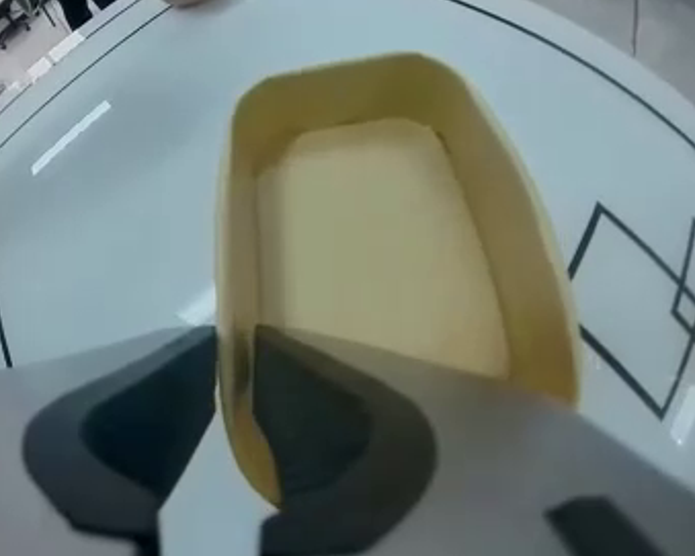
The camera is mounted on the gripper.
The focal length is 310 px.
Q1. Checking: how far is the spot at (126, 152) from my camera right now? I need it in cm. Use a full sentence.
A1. The spot at (126, 152) lies at roughly 16.3 cm from the camera.

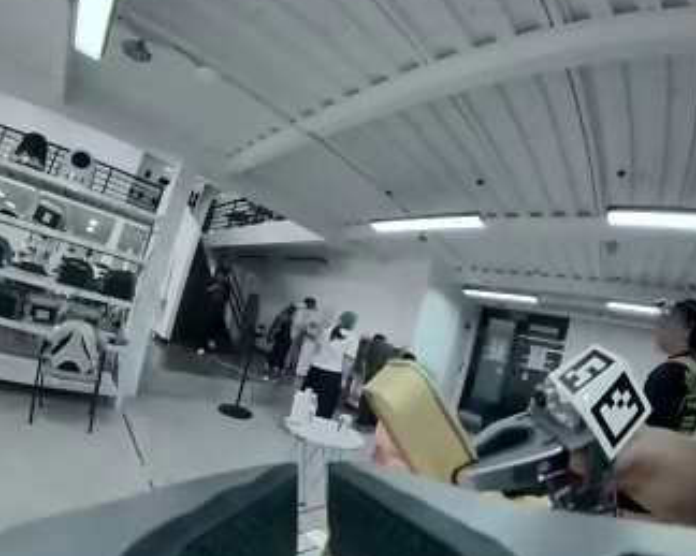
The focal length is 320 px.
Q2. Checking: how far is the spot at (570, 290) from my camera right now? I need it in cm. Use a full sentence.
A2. The spot at (570, 290) lies at roughly 425.7 cm from the camera.

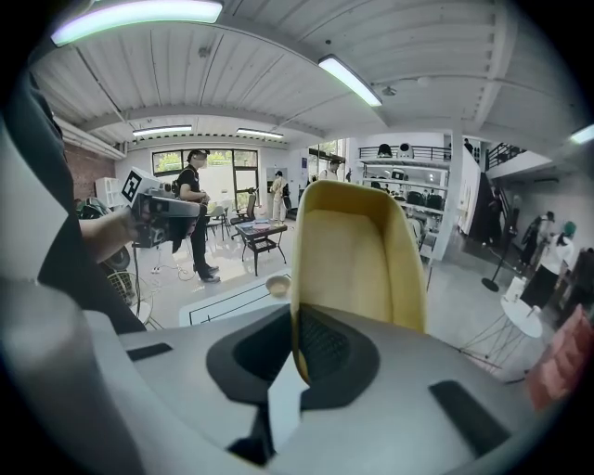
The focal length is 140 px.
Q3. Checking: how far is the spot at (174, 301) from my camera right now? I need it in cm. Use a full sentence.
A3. The spot at (174, 301) lies at roughly 138.0 cm from the camera.

